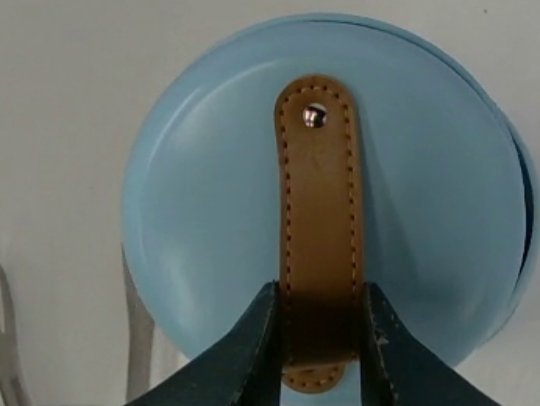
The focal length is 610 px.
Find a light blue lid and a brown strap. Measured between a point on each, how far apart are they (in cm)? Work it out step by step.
Light blue lid: pixel (447, 166), depth: about 14.4 cm
Brown strap: pixel (314, 110), depth: about 13.9 cm
Gap in the image plane: about 3.3 cm
Depth gap = 14.4 - 13.9 = 0.5 cm
Total distance = sqrt(gap in the image plane^2 + depth gap^2) = sqrt(3.3^2 + 0.5^2) = 3.3 cm
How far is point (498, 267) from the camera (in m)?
0.15
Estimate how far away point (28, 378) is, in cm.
40.7
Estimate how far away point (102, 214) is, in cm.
41.8
